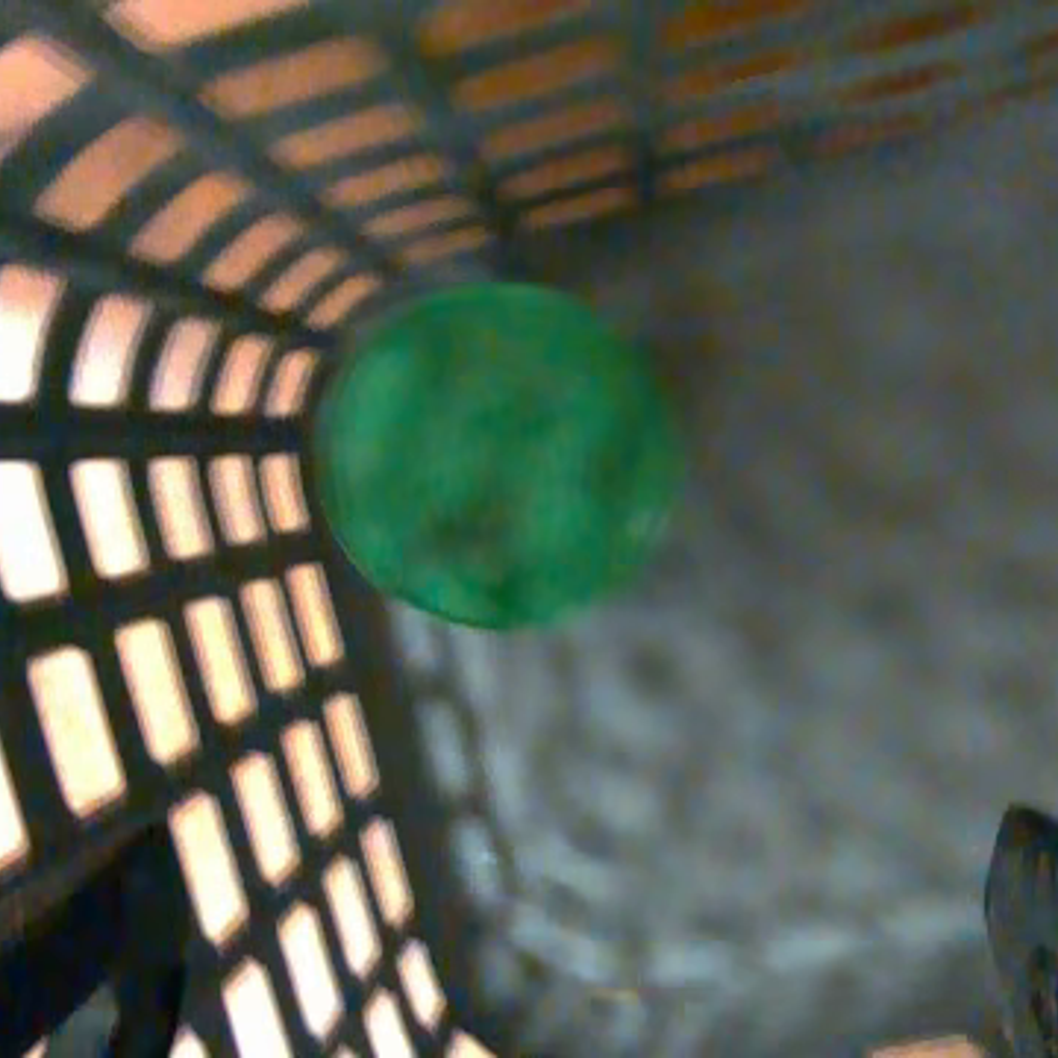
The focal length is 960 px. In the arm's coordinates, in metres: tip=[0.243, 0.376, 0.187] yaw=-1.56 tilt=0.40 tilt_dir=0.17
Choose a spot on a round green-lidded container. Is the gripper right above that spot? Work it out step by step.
Round green-lidded container: pixel (495, 421)
Going straight down, the gripper lands at: (630, 621)
Offset right in the image ≈ -0.022 m
Offset up in the image ≈ 0.049 m
Image right, in the arm's axes = (cos(yaw), sin(yaw)) = (cos(-1.56), sin(-1.56)) = (0.011, -1.000)
Image up, in the arm's axes = (-sin(yaw), cos(yaw)) = (1.000, 0.011)
Move = offset right × image right + offset up × image up = -0.022 × (0.011, -1.000) + 0.049 × (1.000, 0.011) = (0.049, 0.023) m
Goal = tip + move = (0.243, 0.376) + (0.049, 0.023) = (0.292, 0.399) m
Distance to move = √(0.049² + 0.023²) = 0.054 m
Lined up (within 0.02 m)? 0.054 ≥ 0.02, so no
